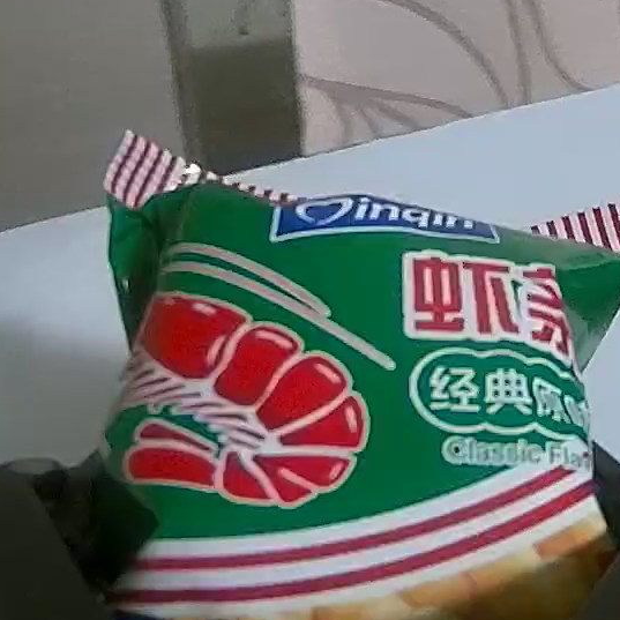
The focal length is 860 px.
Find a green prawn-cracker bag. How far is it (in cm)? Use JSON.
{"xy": [351, 428], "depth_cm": 9.3}
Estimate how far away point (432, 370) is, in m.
0.099
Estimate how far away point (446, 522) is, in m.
0.087
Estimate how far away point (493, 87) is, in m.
0.525
